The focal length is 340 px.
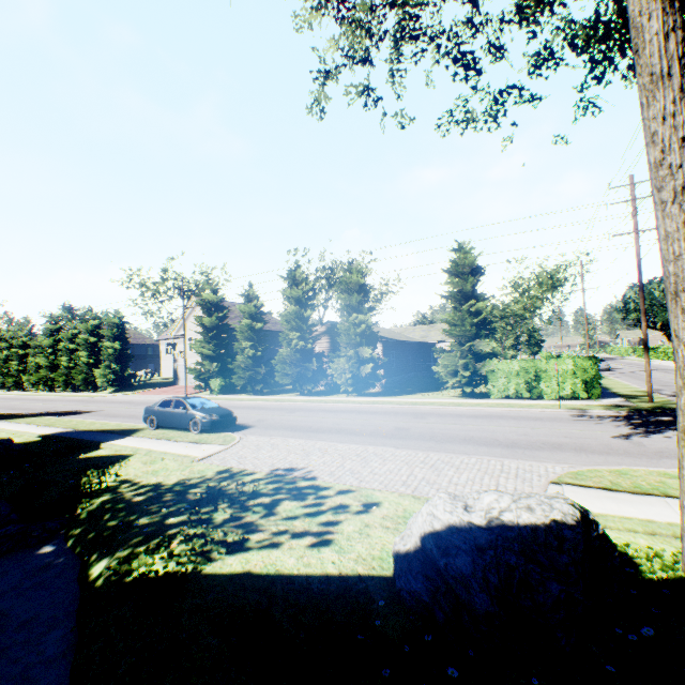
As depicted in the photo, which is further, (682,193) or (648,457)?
(648,457)

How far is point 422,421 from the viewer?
16.3 metres

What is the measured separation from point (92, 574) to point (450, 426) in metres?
12.6

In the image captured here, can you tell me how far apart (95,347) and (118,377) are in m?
8.13

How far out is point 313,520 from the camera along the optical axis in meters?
6.89

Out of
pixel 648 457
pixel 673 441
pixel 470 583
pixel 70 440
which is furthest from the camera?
pixel 70 440

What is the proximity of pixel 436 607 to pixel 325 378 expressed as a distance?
1035 inches

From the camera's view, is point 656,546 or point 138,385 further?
point 138,385

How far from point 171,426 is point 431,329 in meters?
32.4

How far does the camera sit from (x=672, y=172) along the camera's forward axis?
4.56 m

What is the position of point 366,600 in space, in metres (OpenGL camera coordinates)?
(0.32, -3.45, -4.57)

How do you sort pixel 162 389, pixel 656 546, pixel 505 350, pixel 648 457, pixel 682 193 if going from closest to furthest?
pixel 682 193, pixel 656 546, pixel 648 457, pixel 505 350, pixel 162 389

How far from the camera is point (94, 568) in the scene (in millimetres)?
6234

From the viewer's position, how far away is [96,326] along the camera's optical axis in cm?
4722

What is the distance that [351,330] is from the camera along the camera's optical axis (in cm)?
2638

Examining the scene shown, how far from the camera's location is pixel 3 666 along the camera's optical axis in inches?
182

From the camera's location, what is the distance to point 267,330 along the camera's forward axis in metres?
47.5

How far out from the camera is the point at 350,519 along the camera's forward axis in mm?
6859

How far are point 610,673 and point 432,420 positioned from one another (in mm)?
13175

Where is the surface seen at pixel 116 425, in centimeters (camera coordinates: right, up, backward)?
(-1241, -455, -1878)

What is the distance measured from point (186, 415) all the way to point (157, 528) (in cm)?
948

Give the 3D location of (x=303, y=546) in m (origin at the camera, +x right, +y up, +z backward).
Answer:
(-0.68, -3.55, -5.97)

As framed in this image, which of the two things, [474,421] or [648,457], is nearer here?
[648,457]
